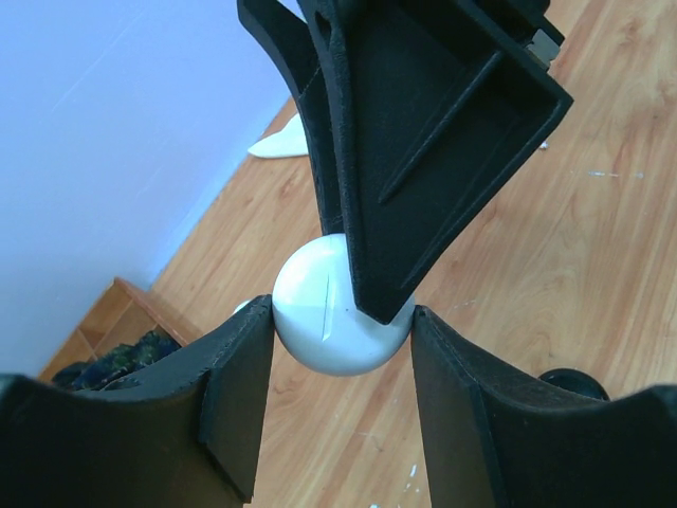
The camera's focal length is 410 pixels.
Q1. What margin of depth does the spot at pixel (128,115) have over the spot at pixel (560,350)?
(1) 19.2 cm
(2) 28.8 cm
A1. 2

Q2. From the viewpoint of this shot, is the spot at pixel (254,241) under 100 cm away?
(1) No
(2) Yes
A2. 2

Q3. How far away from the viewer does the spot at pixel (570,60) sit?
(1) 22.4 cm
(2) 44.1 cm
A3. 2

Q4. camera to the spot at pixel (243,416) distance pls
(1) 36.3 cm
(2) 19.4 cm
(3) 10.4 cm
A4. 3

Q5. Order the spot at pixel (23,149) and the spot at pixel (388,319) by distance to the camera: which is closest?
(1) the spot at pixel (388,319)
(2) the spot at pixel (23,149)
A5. 1

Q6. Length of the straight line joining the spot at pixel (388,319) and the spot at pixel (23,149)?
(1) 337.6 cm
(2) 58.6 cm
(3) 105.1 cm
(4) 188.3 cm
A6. 2

